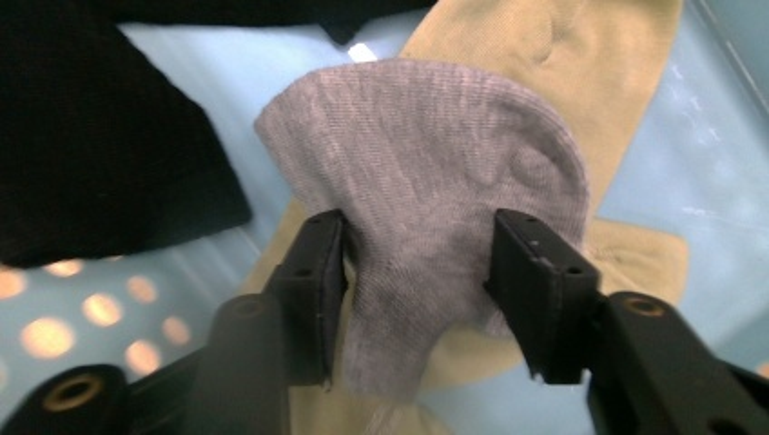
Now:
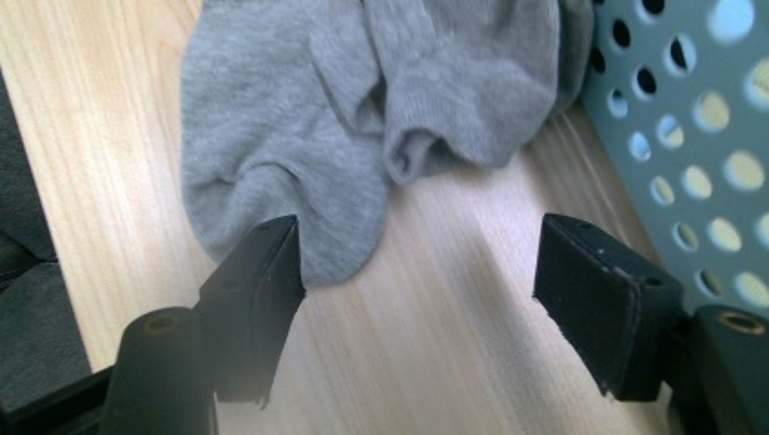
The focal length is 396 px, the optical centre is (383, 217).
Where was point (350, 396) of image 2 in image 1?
out of view
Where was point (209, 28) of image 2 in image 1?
out of view
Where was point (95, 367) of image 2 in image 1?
out of view
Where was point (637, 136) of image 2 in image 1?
[170, 323]
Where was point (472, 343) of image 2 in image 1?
out of view
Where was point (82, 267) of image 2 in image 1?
out of view
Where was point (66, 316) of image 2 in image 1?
out of view
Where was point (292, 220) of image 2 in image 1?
on the gripper
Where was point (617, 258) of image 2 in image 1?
on the gripper
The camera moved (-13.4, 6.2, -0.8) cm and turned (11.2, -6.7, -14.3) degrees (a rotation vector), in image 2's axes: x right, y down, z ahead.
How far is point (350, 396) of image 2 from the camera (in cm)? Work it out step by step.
Same point in image 1: out of view, so can't triangulate
Depth ≈ 14.2 cm
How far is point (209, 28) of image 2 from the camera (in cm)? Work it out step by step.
Same point in image 1: out of view, so can't triangulate
Depth ≈ 15.0 cm
